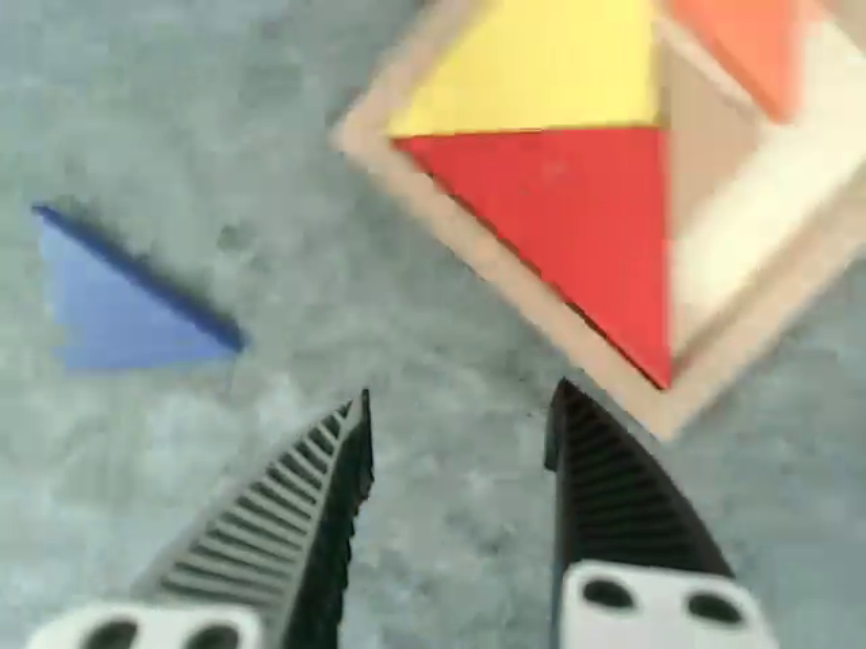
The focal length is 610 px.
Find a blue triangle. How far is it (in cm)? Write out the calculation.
Location: (125, 321)
Opposite edges: (78, 368), (145, 268)
Apparent size = √((145 - 78)² + (368 - 268)²) = 120 px
True size ≈ 3.3 cm
Distance from the camera = focal length × true size / apparent size = 610 × 3.3 / 120 = 16.8 cm
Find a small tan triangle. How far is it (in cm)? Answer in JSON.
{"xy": [713, 129], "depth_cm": 15.9}
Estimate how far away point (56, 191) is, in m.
0.17
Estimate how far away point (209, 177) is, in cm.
17.1
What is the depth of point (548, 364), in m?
0.18
